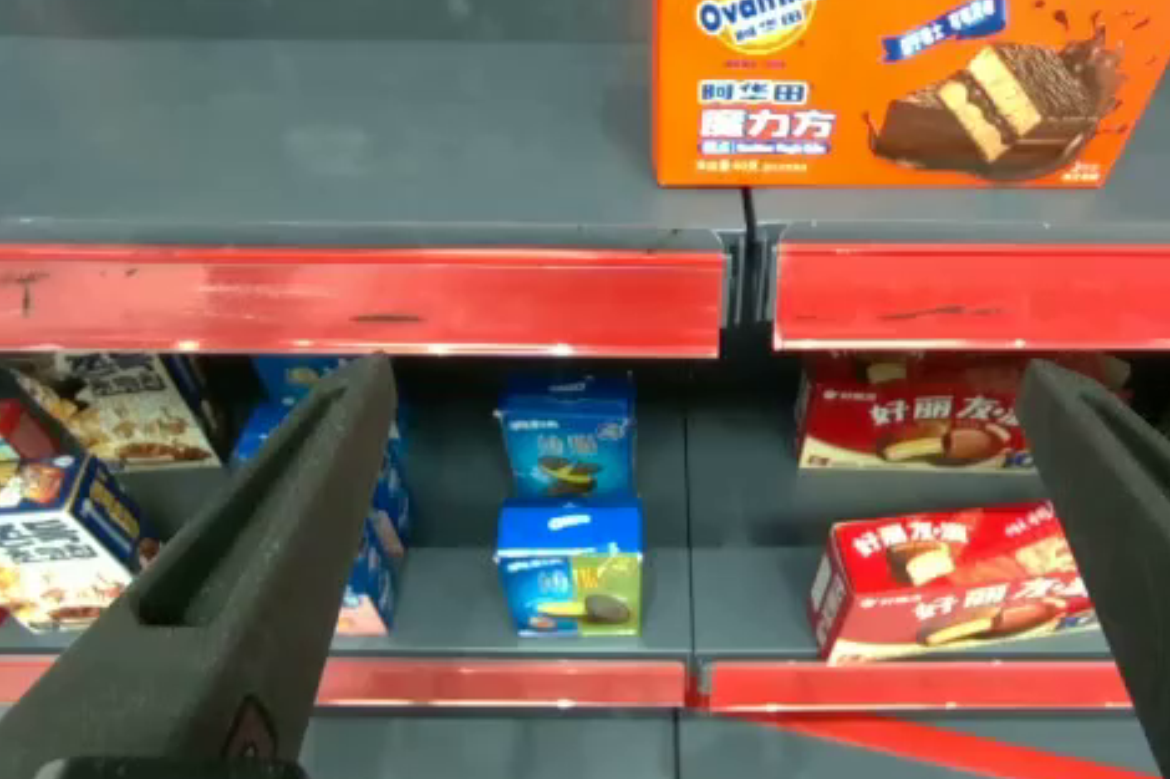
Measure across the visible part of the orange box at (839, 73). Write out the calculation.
Real span ≈ 17.4 cm
Opposite edges: (655, 73), (1161, 73)
Span in the image = 1161 - 655 = 506 px
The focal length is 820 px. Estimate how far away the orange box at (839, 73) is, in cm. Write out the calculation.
Distance from the camera = focal length × real span / span in the image = 820 × 17.4 / 506 = 28.2 cm
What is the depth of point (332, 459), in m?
0.098
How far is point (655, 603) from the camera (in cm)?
60.5
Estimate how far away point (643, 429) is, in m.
0.700
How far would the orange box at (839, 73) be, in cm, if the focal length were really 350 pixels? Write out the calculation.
Distance from the camera = focal length × real span / span in the image = 350 × 17.4 / 506 = 12.0 cm
